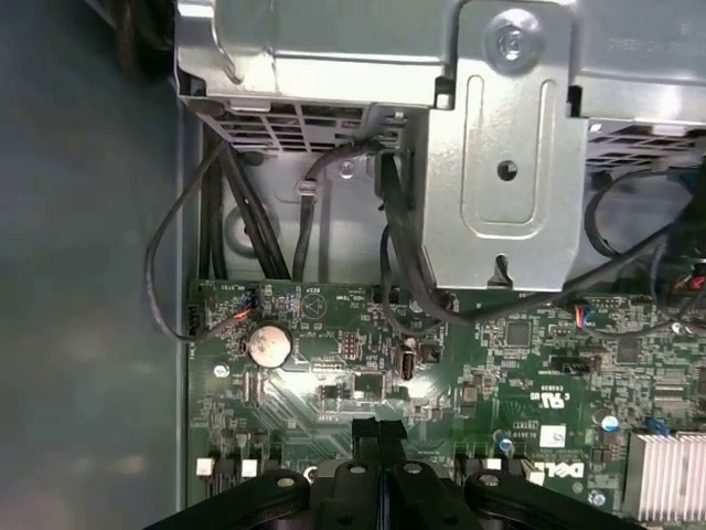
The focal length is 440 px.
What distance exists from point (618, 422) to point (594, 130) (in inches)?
6.45

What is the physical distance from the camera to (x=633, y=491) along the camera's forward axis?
0.224 metres

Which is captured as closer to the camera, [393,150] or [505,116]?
[505,116]

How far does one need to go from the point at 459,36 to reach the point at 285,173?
0.396ft

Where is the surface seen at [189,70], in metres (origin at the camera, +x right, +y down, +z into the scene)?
(-0.047, -0.058, 0.125)

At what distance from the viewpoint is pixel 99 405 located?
0.136m

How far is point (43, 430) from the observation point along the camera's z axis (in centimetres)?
10.8

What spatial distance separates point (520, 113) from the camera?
12.9 centimetres

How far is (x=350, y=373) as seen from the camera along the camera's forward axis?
0.718 feet

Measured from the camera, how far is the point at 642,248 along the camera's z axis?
0.200m

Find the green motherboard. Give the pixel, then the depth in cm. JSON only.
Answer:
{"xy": [332, 377], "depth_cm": 21.9}

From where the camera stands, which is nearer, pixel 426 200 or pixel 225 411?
pixel 426 200

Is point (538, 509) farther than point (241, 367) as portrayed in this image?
No

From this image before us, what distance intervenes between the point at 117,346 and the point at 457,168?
0.125m

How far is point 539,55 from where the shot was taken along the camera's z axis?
12.7cm

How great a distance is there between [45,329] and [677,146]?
8.71 inches

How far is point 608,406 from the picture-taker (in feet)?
0.742

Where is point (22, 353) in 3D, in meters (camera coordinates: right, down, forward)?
(-0.078, 0.020, 0.101)
